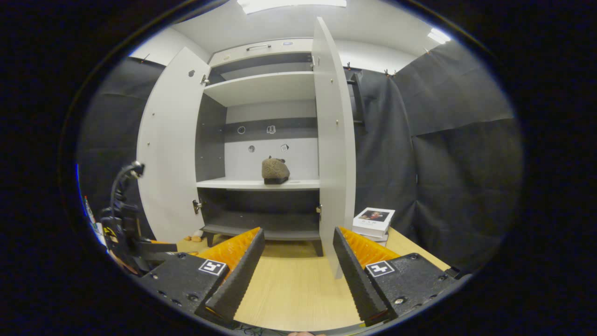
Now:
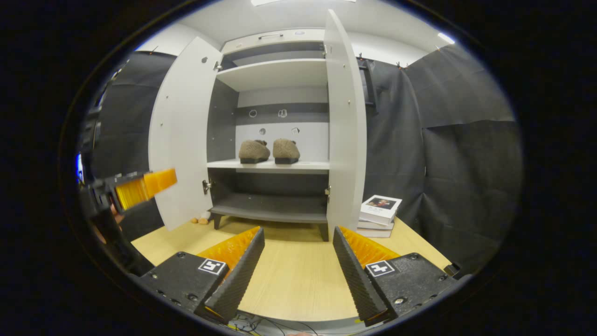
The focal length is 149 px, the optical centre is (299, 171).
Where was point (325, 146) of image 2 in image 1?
[314, 163]
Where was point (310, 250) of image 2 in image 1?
[306, 265]
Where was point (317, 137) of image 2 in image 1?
[307, 154]
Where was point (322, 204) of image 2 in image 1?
[314, 221]
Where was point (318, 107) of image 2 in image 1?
[306, 122]
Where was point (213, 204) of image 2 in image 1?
[205, 223]
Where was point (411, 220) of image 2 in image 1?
[405, 229]
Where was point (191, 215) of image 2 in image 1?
[184, 233]
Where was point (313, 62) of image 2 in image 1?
[301, 75]
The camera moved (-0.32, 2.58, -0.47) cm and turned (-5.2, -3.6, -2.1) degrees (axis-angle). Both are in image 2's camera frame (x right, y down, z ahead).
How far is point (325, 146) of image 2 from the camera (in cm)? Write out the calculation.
In image 1: (314, 163)
Lens distortion: small
Without the rotation = (314, 163) rotated by (5.2, 3.6, 2.1) degrees = (324, 150)
Disparity in y = 150 − 146 = 4 px, too small to triangulate
Estimated depth ≈ 71.8 cm
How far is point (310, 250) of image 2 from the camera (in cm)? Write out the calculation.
In image 1: (306, 265)
Lens distortion: too large to triangulate
Estimated depth ≈ 43.2 cm
